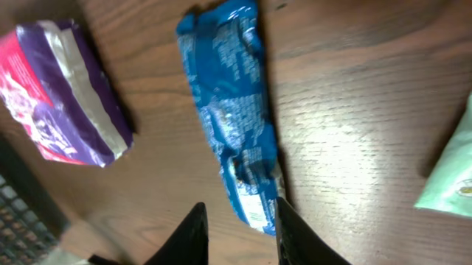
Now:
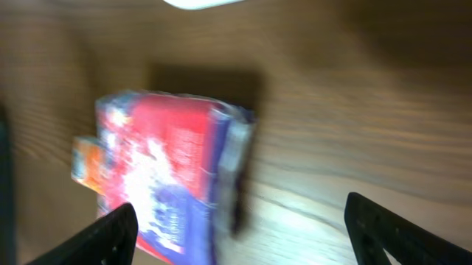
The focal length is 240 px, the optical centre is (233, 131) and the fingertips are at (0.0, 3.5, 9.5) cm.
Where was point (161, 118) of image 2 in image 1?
[1, 53]
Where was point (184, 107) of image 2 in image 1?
[8, 37]
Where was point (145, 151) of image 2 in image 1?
[9, 85]
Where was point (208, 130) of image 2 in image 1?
[21, 48]
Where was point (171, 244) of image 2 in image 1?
[68, 148]
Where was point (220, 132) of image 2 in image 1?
[29, 45]
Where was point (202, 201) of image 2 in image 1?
[58, 107]
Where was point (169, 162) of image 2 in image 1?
[22, 86]
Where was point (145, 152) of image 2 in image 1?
[10, 86]
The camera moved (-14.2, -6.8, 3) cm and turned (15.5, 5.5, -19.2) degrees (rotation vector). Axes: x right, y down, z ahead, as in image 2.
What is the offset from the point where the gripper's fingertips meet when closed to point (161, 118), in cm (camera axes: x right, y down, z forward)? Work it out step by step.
Same point in image 1: (1, 53)
Lens distortion: small
Corrected for the turn = (1, 53) rotated by (-15.5, -5.5, 19.2) degrees = (7, 41)
Parallax in x = 7 - 161 = -154 px
Pixels from centre = 7 - 233 = -226 px
Depth = (focal length · move right - pixels from centre · move ahead) / parallax = (240 · (-14.2) - (-226) · 3) / (-154) = (-3408 - (-678)) / (-154) = -2730 / (-154) = 17.7 cm
Right of the camera = (x - centre x) · depth / focal length = (161 - 233) · 17.7 / 240 = -5.3 cm
Down from the camera = (y - centre y) · depth / focal length = (118 - 131) · 17.7 / 240 = -1.0 cm
From the fingertips = (right, down, depth) - fingertips = (-5.3, -1.0, 17.7) - (0.0, 3.5, 9.5) = (-5.3, -4.5, 8.2) cm
Is that point where the fingertips would close? no
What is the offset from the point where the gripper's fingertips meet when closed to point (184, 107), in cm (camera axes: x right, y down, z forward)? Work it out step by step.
Same point in image 1: (8, 37)
Lens distortion: small
Corrected for the turn = (8, 37) rotated by (-15.5, -5.5, 19.2) degrees = (23, 31)
Parallax in x = 23 - 184 = -161 px
Pixels from centre = 23 - 233 = -210 px
Depth = (focal length · move right - pixels from centre · move ahead) / parallax = (240 · (-14.2) - (-210) · 3) / (-161) = (-3408 - (-630)) / (-161) = -2778 / (-161) = 17.3 cm
Right of the camera = (x - centre x) · depth / focal length = (184 - 233) · 17.3 / 240 = -3.5 cm
Down from the camera = (y - centre y) · depth / focal length = (107 - 131) · 17.3 / 240 = -1.7 cm
From the fingertips = (right, down, depth) - fingertips = (-3.5, -1.7, 17.3) - (0.0, 3.5, 9.5) = (-3.5, -5.2, 7.8) cm
Is that point where the fingertips would close? no
